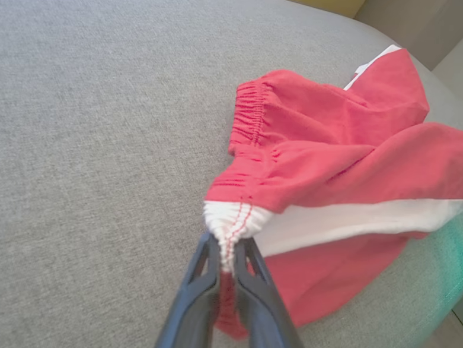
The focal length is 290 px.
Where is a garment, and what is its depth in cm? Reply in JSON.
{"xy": [348, 177], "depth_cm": 15.3}
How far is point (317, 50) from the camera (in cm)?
35.3
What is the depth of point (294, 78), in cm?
20.0
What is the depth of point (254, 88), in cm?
19.2
